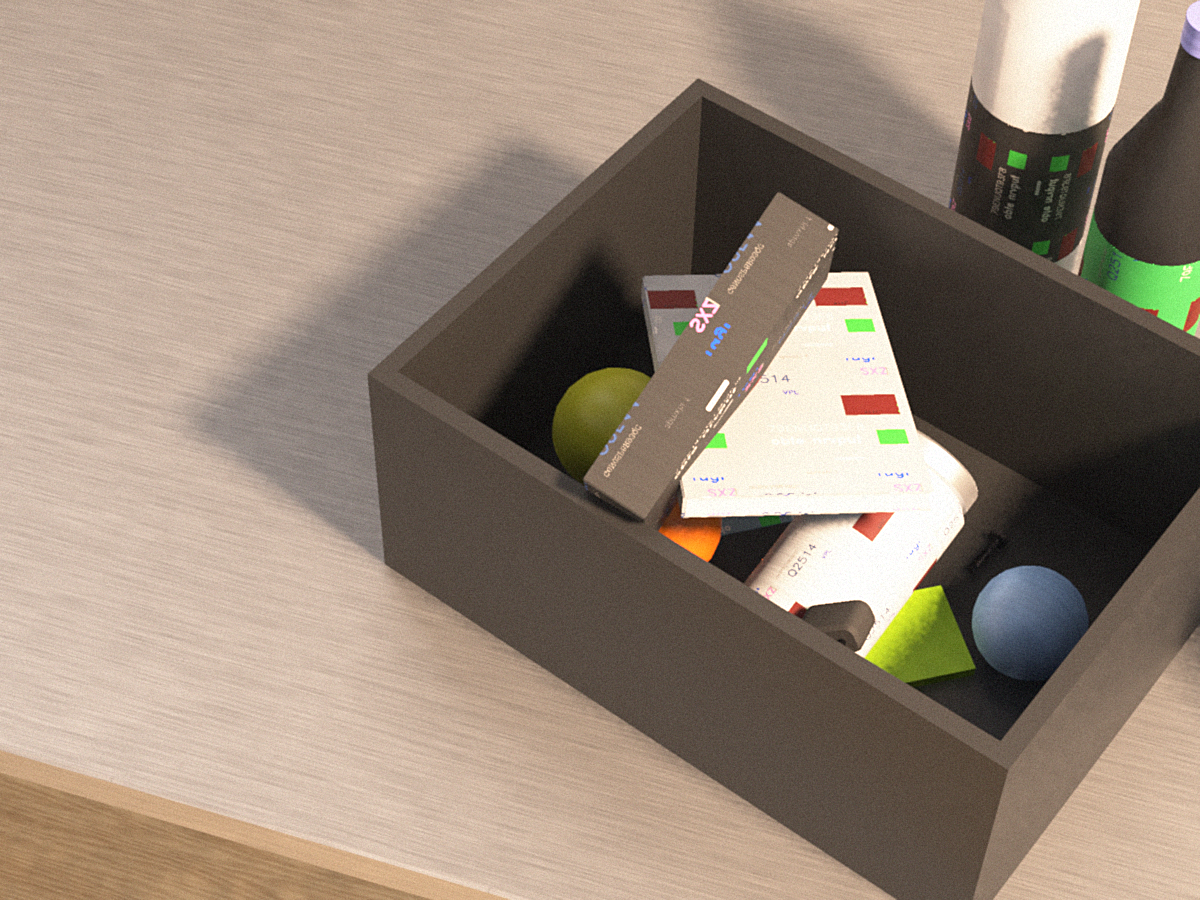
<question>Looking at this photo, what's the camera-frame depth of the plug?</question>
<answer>around 1.26 meters</answer>
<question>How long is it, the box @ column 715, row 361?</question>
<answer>around 0.18 meters</answer>
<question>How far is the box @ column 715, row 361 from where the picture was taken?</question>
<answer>around 1.22 meters</answer>
